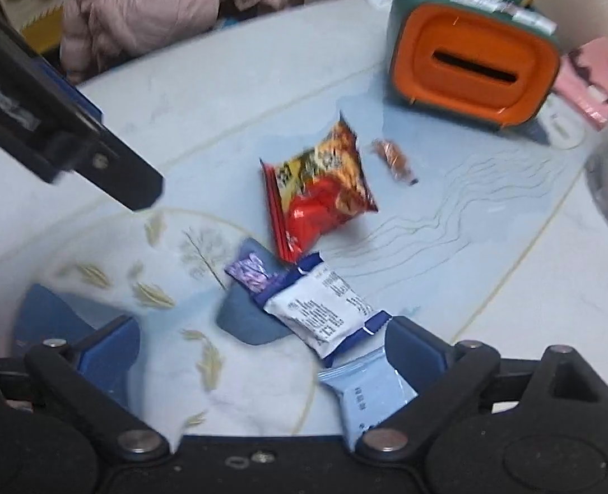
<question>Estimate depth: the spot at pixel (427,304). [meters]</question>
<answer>0.334 m.</answer>
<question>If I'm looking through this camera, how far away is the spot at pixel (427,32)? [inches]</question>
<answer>14.7 in.</answer>
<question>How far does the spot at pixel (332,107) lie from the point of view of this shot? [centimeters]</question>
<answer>45.0 cm.</answer>
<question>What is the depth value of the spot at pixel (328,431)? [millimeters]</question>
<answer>273 mm.</answer>
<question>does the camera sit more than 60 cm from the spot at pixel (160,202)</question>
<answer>No.</answer>
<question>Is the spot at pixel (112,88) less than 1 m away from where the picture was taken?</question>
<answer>Yes.</answer>
